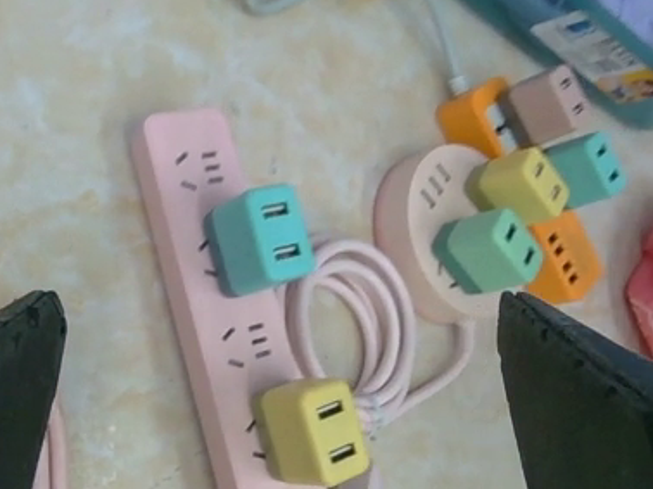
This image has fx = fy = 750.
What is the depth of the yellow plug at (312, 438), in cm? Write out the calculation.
Physical size ≈ 4.2 cm
Edge pixels: (299, 380), (323, 484)
Apparent size = sqrt((323 - 299)^2 + (484 - 380)^2) = 107 px
Depth = focal length * physical size / apparent size = 750 * 4.2 / 107 = 29.4 cm
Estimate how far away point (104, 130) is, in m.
0.359
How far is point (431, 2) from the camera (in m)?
0.479
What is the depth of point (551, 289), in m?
0.498
